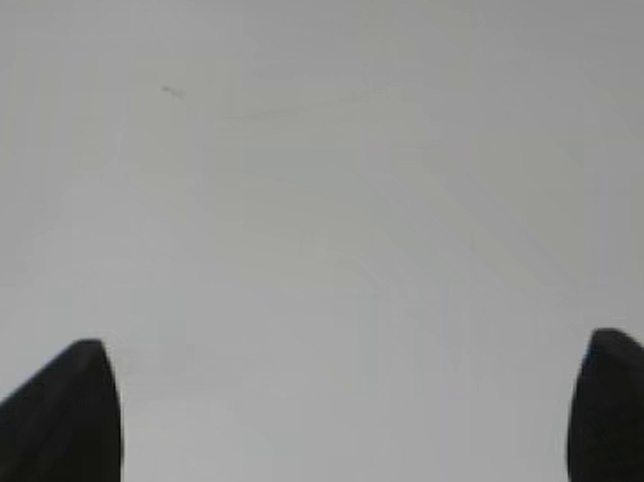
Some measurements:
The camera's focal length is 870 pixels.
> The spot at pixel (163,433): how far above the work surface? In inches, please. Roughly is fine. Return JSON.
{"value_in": 0}
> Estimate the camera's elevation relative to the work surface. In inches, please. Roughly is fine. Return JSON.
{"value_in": 12}
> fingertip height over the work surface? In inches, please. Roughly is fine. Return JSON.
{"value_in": 8}
